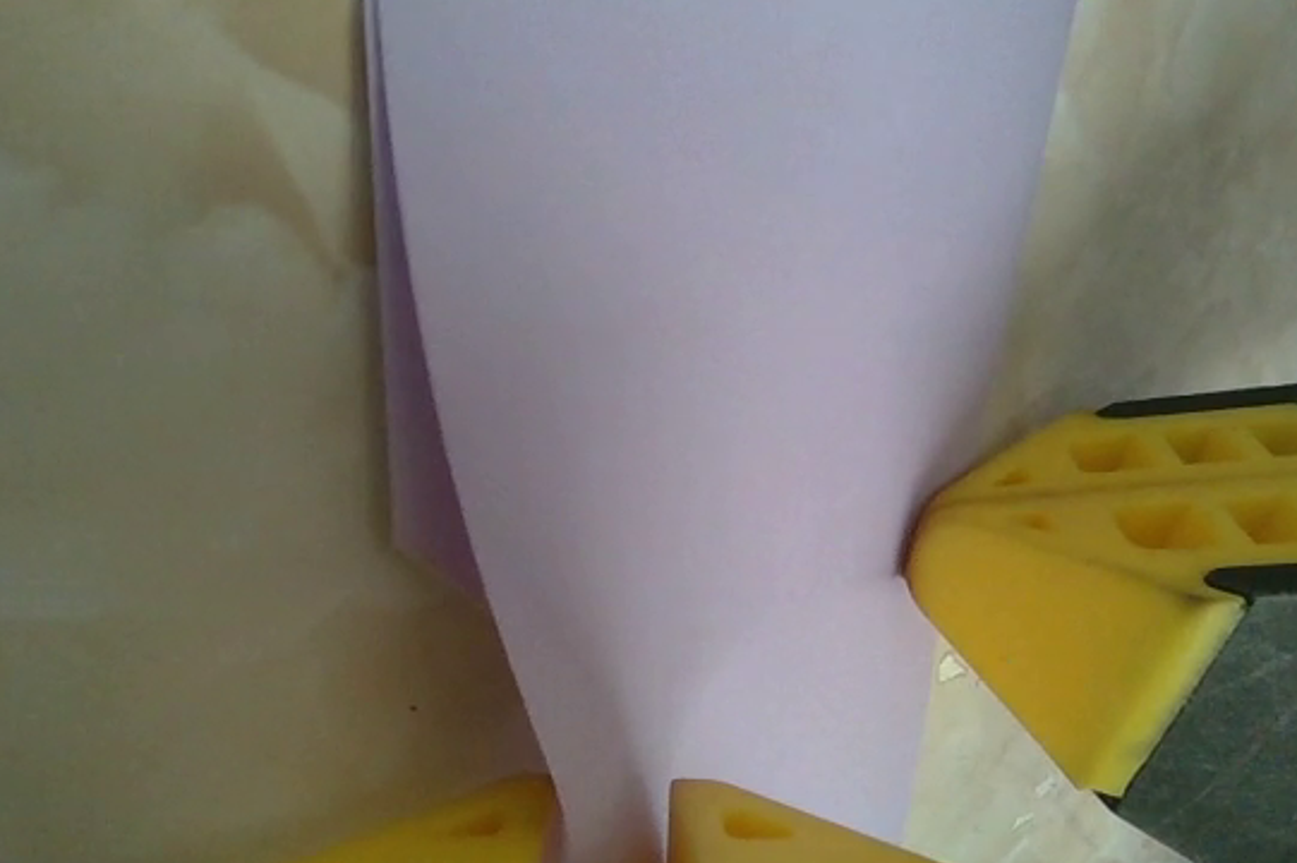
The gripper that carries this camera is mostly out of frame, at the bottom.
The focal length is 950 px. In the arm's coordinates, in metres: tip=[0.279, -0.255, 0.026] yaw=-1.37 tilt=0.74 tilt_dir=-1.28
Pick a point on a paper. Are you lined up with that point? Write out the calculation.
Paper: pixel (720, 329)
Spot straight below the gripper: (615, 824)
Offset right in the image: about 0.021 m
Offset up in the image: about 0.045 m
Image right, in the arm's axes = (cos(yaw), sin(yaw)) = (cos(-1.37), sin(-1.37)) = (0.199, -0.980)
Image up, in the arm's axes = (-sin(yaw), cos(yaw)) = (0.980, 0.199)
Move = offset right * image right + offset up * image up = 0.021 * (0.199, -0.980) + 0.045 * (0.980, 0.199) = (0.048, -0.012) m
New position = tip + move = (0.279, -0.255) + (0.048, -0.012) = (0.327, -0.267) m
Length of the move = sqrt(0.048^2 + (-0.012)^2) = 0.049 m
Lined up (within 0.02 m)? 0.049 >= 0.02, so no
